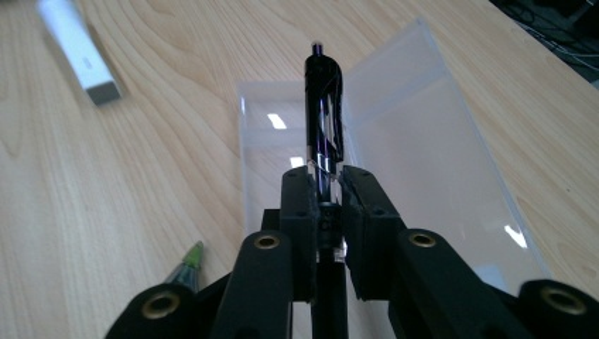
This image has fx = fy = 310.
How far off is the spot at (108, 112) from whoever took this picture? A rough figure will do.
Approximately 0.21 meters
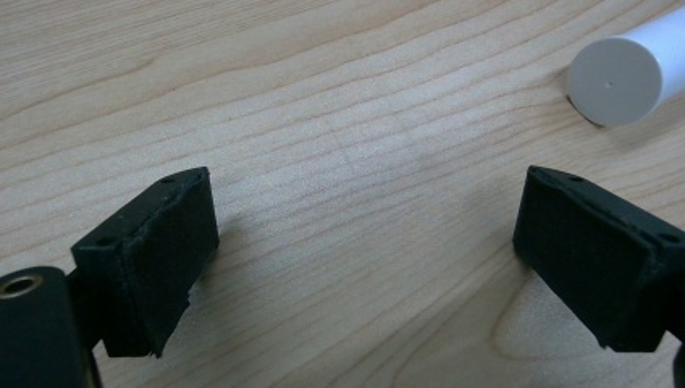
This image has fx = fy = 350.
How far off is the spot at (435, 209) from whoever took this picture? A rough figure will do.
Approximately 0.10 meters
